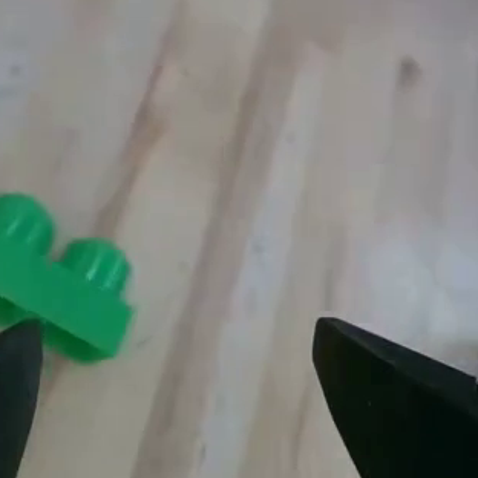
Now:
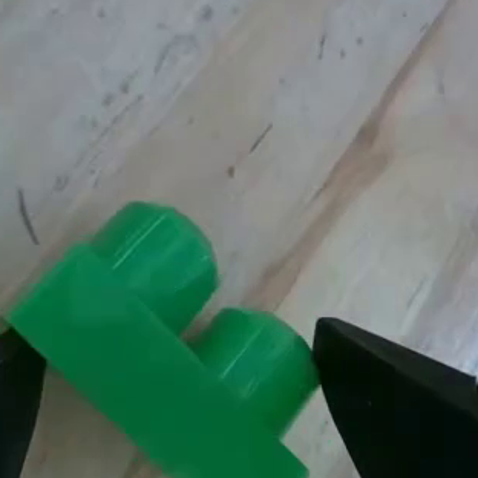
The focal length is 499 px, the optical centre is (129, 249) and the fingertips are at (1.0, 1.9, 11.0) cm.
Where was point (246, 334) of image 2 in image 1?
[96, 252]
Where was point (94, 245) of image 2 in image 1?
out of view
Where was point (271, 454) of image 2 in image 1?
[116, 307]
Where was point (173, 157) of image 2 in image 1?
[17, 162]
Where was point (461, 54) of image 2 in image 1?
[192, 47]
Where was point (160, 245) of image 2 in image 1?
[30, 215]
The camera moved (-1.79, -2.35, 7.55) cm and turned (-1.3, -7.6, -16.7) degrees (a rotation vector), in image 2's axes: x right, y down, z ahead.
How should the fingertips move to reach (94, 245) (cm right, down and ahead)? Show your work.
Same point in image 1: out of view, so can't triangulate
Estimated depth ≈ 9.9 cm
Right of the camera = (x - centre x) × depth / focal length = (94 - 129) × 9.9 / 499 = -0.7 cm
Down from the camera = (y - centre y) × depth / focal length = (245 - 249) × 9.9 / 499 = -0.1 cm
From the fingertips = (right, down, depth) - fingertips = (-0.7, -0.1, 9.9) - (1.0, 1.9, 11.0) = (-1.7, -2.0, -1.1) cm
Is that point where the fingertips would close? no
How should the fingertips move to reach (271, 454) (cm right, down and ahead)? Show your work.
Same point in image 1: (116, 307)
Lens distortion: small
Without the rotation = (116, 307) rotated by (1.3, 7.6, 16.7) degrees = (167, 299)
Shift in y = 299 - 454 = -155 px
Pixels from centre = 299 - 249 = 50 px
Depth = (focal length × move down - pixels from centre × move ahead) / shift = (499 × (-2.35) - 50 × 7.55) / (-155) = (-1172.65 - 377.5) / (-155) = -1550.15 / (-155) = 10.0 cm
Right of the camera = (x - centre x) × depth / focal length = (271 - 129) × 10.0 / 499 = 2.8 cm
Down from the camera = (y - centre y) × depth / focal length = (454 - 249) × 10.0 / 499 = 4.1 cm
From the fingertips = (right, down, depth) - fingertips = (2.8, 4.1, 10.0) - (1.0, 1.9, 11.0) = (1.8, 2.2, -1.0) cm
Is that point where the fingertips would close? maybe
